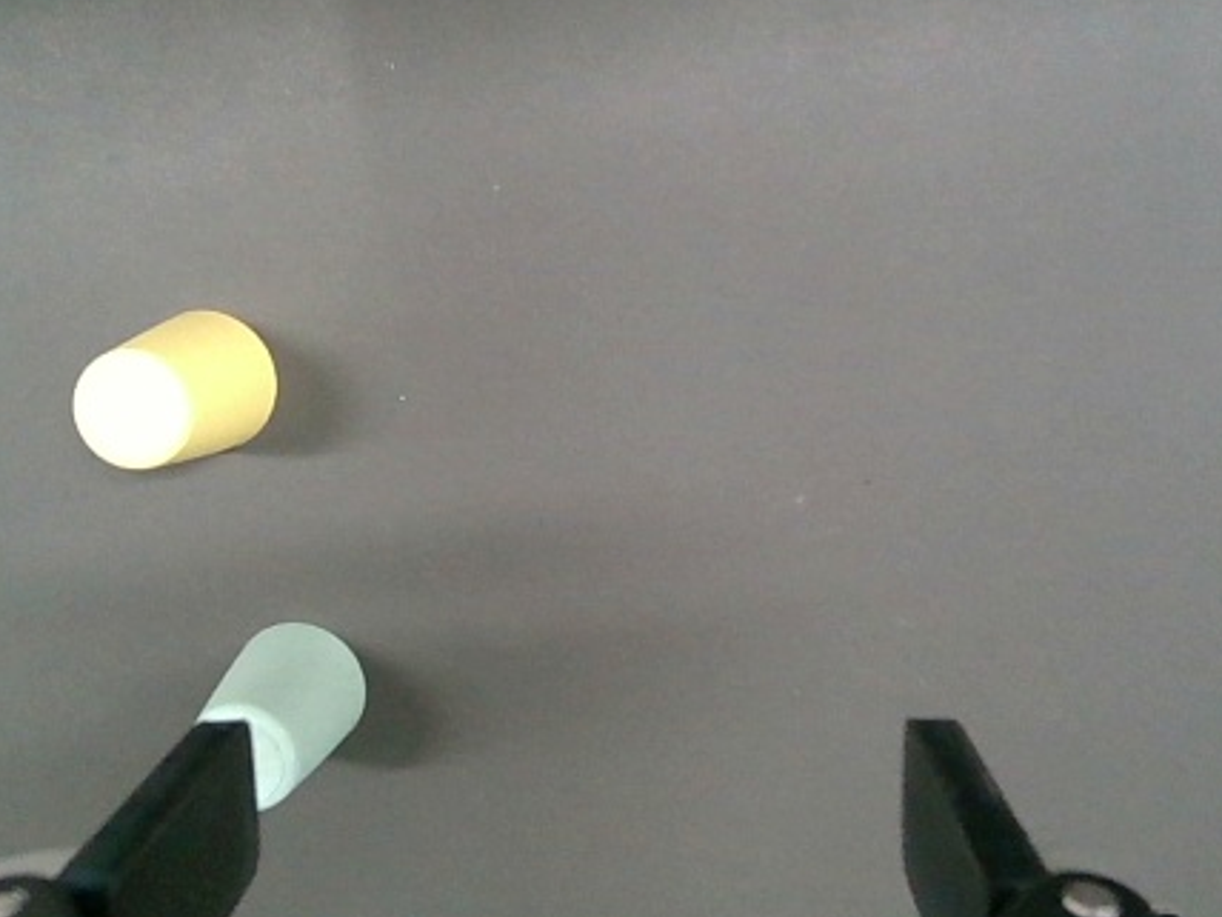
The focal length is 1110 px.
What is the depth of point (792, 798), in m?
0.617
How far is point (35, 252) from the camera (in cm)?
58.5
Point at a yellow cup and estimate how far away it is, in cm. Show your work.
Pixel: (187, 392)
Edge pixels: (79, 423), (269, 360)
Size in the image = √((269 - 79)² + (423 - 360)²) = 200 px
Actual size ≈ 9.9 cm
Distance from the camera = focal length · actual size / size in the image = 1110 · 9.9 / 200 = 54.9 cm
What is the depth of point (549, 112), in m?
0.562
